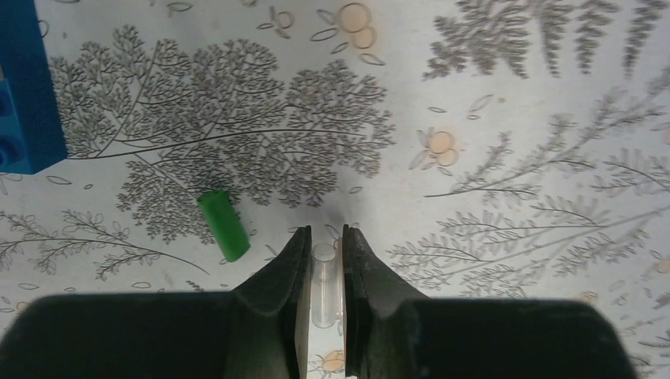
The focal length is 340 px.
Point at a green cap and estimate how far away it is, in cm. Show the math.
Location: (223, 225)
Edges: (208, 191), (242, 256)
Apparent size = √((242 - 208)² + (256 - 191)²) = 73 px
True size ≈ 3.3 cm
Distance = focal length · true size / apparent size = 340 · 3.3 / 73 = 15.4 cm
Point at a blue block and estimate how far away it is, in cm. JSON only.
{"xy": [24, 87], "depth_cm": 11.1}
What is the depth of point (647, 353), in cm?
21.0
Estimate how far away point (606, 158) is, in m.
0.150
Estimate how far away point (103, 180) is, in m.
0.140
